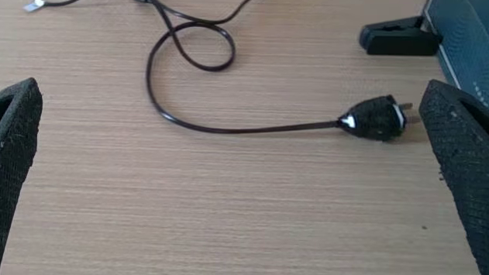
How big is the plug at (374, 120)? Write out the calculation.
True size ≈ 4.6 cm
Edges: (343, 130), (405, 112)
Apparent size = √((405 − 343)² + (130 − 112)²) = 65 px
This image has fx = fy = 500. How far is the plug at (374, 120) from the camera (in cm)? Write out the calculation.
Distance = focal length × true size ÷ apparent size = 500 × 4.6 ÷ 65 = 35.4 cm
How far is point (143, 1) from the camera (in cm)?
47.3
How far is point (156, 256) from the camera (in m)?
0.297
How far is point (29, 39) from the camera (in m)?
0.440
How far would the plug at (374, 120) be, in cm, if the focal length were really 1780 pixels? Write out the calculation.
Distance = focal length × true size ÷ apparent size = 1780 × 4.6 ÷ 65 = 126.0 cm
